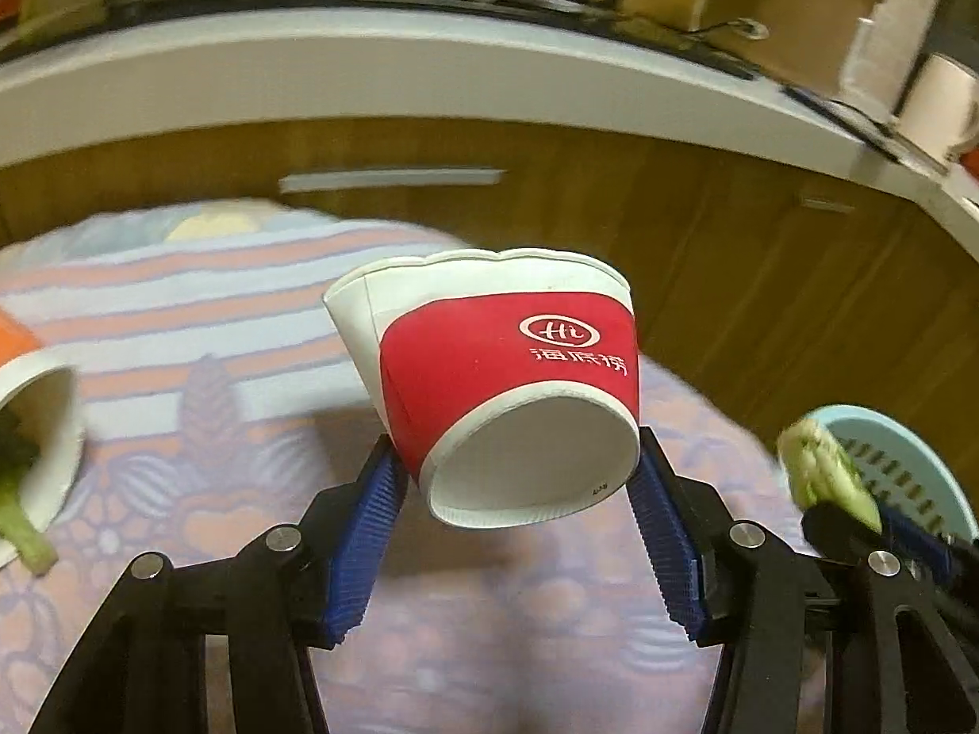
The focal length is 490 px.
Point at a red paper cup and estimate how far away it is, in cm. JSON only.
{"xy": [498, 364], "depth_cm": 9.8}
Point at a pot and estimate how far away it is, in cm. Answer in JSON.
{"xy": [788, 6], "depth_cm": 47.2}
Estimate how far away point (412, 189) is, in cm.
31.0
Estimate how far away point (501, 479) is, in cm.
10.3
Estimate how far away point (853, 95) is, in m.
0.872
